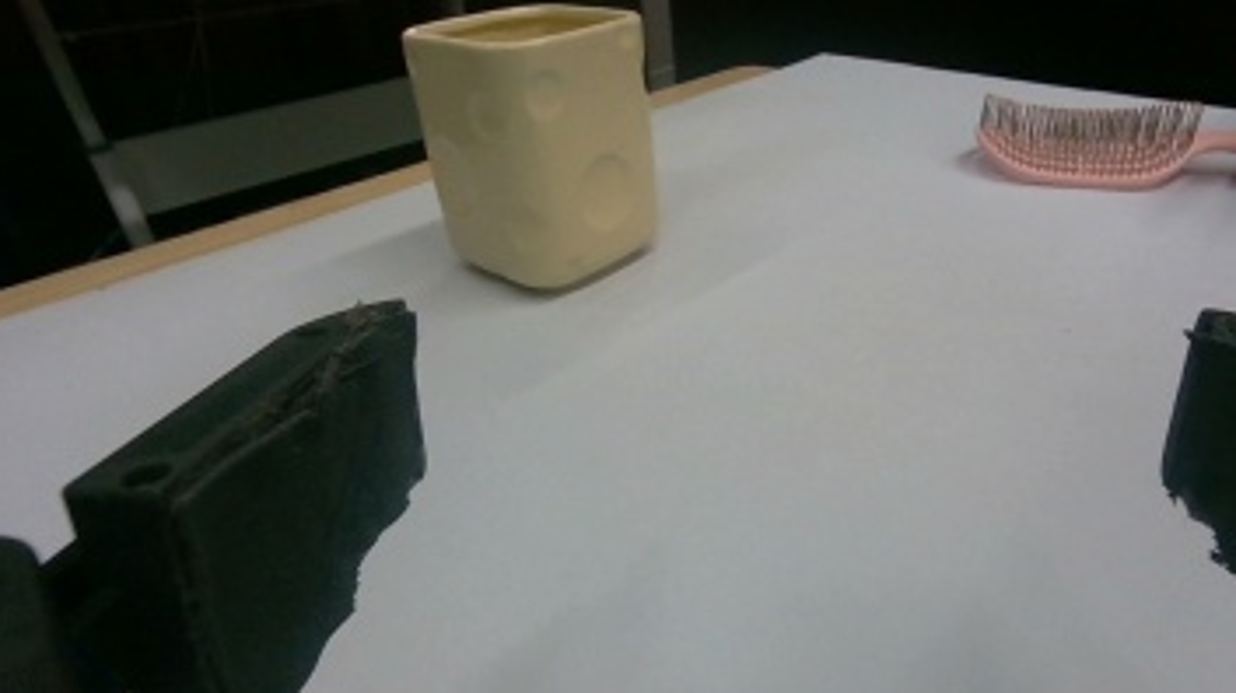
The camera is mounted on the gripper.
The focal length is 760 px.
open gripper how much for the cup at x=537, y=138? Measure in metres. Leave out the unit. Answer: 0.099
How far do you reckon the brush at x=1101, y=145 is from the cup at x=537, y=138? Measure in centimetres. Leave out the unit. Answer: 31.7
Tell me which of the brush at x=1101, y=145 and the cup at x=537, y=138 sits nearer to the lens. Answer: cup
